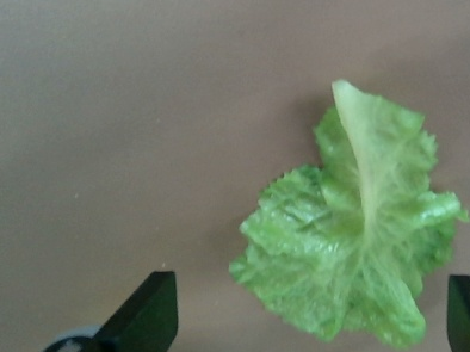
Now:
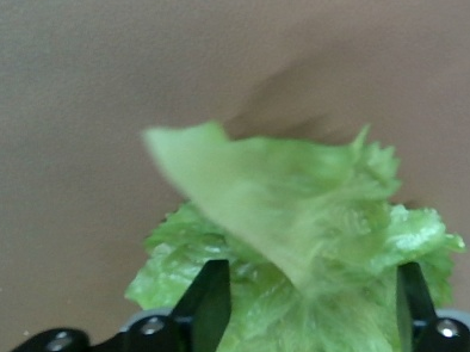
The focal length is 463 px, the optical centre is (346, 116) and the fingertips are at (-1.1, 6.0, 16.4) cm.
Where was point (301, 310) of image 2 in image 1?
[358, 254]
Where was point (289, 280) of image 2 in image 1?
[363, 221]
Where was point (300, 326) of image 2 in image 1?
[352, 269]
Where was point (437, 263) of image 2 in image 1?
[444, 230]
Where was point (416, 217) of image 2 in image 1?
[441, 198]
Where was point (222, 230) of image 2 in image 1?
[327, 176]
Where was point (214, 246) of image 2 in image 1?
[307, 203]
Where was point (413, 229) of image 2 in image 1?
[438, 204]
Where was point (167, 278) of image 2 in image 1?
[269, 222]
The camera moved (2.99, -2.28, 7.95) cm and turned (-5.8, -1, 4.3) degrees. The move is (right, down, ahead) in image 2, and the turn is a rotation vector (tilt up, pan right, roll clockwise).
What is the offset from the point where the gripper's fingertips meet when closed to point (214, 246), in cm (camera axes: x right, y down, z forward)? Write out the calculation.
In image 1: (307, 203)
Lens distortion: small
Corrected for the turn = (307, 203) rotated by (5.8, 1, -4.3) degrees = (320, 158)
Shift in x = 320 - 214 = 106 px
Pixels from centre = 320 - 346 = -26 px
Depth = (focal length * move right - pixels from centre * move ahead) / shift = (463 * 2.99 - (-26) * 7.95) / 106 = (1384.37 - (-206.7)) / 106 = 1591.07 / 106 = 15.0 cm
Right of the camera = (x - centre x) * depth / focal length = (214 - 346) * 15.0 / 463 = -4.3 cm
Down from the camera = (y - centre y) * depth / focal length = (246 - 116) * 15.0 / 463 = 4.2 cm
From the fingertips = (right, down, depth) - fingertips = (-4.3, 4.2, 15.0) - (-1.1, 6.0, 16.4) = (-3.2, -1.8, -1.4) cm
Between the fingers? no
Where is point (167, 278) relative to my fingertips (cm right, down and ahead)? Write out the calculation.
In image 1: (269, 222)
Lens distortion: small
Corrected for the turn = (269, 222) rotated by (5.8, 1, -4.3) degrees = (285, 178)
Shift in x = 285 - 167 = 118 px
Pixels from centre = 285 - 346 = -61 px
Depth = (focal length * move right - pixels from centre * move ahead) / shift = (463 * 2.99 - (-61) * 7.95) / 118 = (1384.37 - (-484.95)) / 118 = 1869.32 / 118 = 15.8 cm
Right of the camera = (x - centre x) * depth / focal length = (167 - 346) * 15.8 / 463 = -6.1 cm
Down from the camera = (y - centre y) * depth / focal length = (278 - 116) * 15.8 / 463 = 5.5 cm
From the fingertips = (right, down, depth) - fingertips = (-6.1, 5.5, 15.8) - (-1.1, 6.0, 16.4) = (-5.0, -0.5, -0.6) cm
Between the fingers? no
